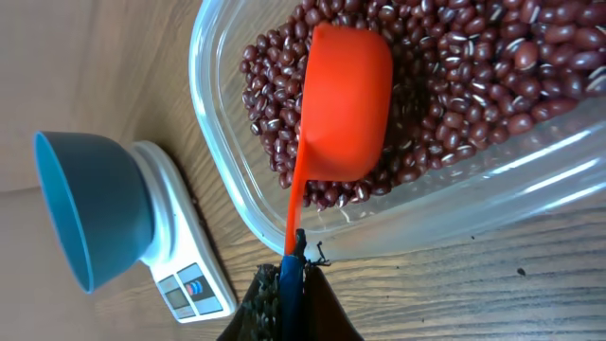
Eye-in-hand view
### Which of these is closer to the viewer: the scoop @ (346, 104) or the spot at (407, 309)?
the scoop @ (346, 104)

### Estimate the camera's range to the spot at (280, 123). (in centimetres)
14.7 centimetres

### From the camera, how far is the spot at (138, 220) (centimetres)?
29.2 centimetres

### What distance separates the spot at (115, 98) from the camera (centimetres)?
43.5 centimetres

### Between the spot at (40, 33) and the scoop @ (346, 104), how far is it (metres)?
0.532 metres

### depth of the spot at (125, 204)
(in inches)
11.0 inches

